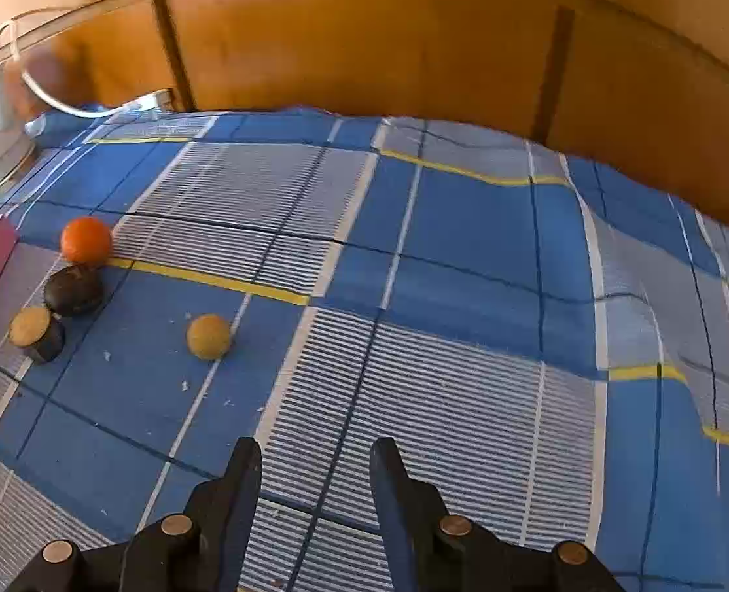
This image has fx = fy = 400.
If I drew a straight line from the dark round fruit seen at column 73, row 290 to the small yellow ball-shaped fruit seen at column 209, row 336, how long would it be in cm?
11
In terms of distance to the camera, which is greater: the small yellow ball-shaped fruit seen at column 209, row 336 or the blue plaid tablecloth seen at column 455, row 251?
blue plaid tablecloth
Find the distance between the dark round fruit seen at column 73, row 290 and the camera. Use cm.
21
